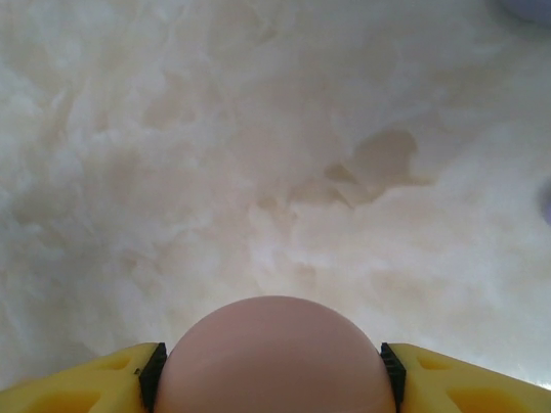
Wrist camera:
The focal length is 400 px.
[request] Is the point at (94, 246) further back in the scene than the pink case at (274, 377)?
[reply] Yes
[request] Between the pink case at (274, 377) and the point at (272, 330), what's the distance?
[reply] My estimate is 0.008 metres.
[request] Depth of the point at (22, 15) from the viewer?
[reply] 0.245 metres.
